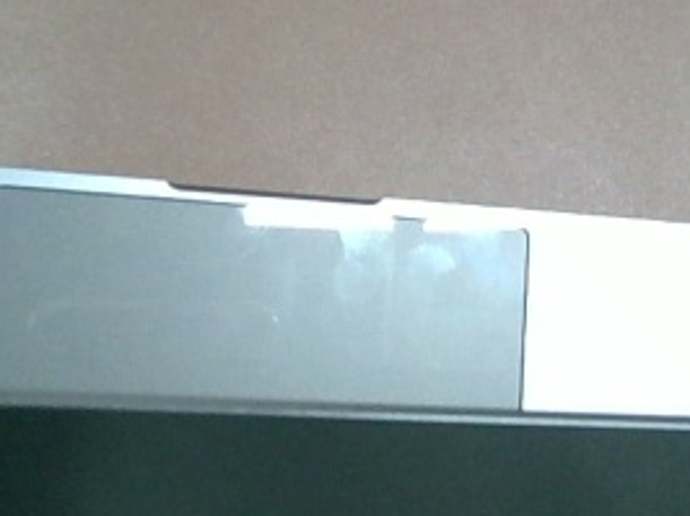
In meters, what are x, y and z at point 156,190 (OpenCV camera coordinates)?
(-0.046, -0.016, 0.253)

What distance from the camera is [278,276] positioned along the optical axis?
25.5cm

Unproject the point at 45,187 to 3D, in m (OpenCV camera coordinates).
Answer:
(-0.072, -0.017, 0.248)

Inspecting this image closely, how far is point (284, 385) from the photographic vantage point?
253 millimetres

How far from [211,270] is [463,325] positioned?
66 millimetres

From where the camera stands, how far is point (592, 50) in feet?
0.921

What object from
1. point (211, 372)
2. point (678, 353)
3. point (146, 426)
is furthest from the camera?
point (678, 353)

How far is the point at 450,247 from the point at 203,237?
6.4 cm

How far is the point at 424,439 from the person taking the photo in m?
0.129

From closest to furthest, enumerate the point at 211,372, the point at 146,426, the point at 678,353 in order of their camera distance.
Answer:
1. the point at 146,426
2. the point at 211,372
3. the point at 678,353

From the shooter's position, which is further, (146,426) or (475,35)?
(475,35)

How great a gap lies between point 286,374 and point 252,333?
0.044 feet

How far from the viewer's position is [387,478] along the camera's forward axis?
0.132 meters

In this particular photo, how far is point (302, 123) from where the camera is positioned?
26.5 centimetres

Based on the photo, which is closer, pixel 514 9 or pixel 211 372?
pixel 211 372

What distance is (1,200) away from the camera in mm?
246

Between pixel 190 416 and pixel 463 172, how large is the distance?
0.531ft

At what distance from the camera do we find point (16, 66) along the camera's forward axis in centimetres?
25.5

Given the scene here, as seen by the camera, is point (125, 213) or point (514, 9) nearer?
point (125, 213)

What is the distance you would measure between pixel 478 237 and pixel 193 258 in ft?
0.244

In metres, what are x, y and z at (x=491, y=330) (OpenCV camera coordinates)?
(0.039, 0.019, 0.263)

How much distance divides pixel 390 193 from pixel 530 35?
2.36 inches

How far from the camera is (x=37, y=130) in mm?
254
